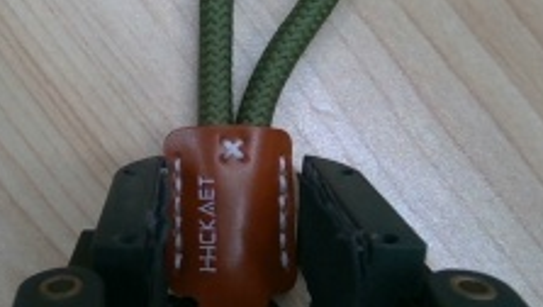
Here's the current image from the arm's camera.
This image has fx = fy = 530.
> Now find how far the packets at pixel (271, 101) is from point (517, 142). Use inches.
I can't spot any packets.
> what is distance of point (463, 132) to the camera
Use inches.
4.7 inches
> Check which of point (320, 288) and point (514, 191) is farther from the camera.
point (514, 191)
